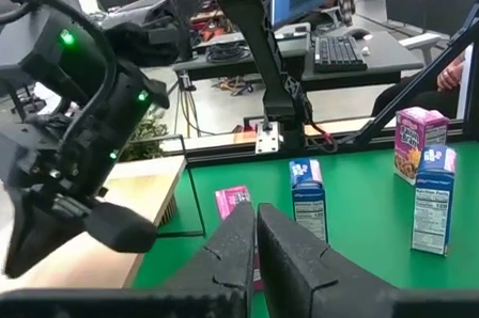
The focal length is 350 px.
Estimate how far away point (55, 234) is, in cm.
30.1
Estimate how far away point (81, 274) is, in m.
0.318
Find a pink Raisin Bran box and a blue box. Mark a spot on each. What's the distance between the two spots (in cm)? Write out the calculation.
Pink Raisin Bran box: pixel (420, 123), depth ≈ 53.4 cm
Blue box: pixel (435, 179), depth ≈ 40.5 cm
Gap in the image plane ≈ 9.7 cm
Depth gap = 53.4 − 40.5 = 12.9 cm
Straight-line distance = √(gap in the image plane² + depth gap²) = √(9.7² + 12.9²) = 16.1 cm
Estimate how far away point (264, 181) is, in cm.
68.0
